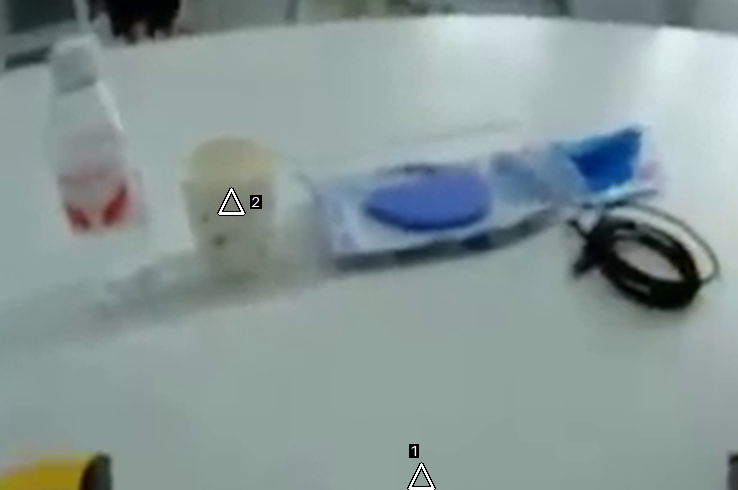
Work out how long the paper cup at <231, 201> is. 93 millimetres
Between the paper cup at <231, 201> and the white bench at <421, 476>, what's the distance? 197 millimetres
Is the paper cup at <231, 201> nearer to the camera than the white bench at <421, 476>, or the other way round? The white bench
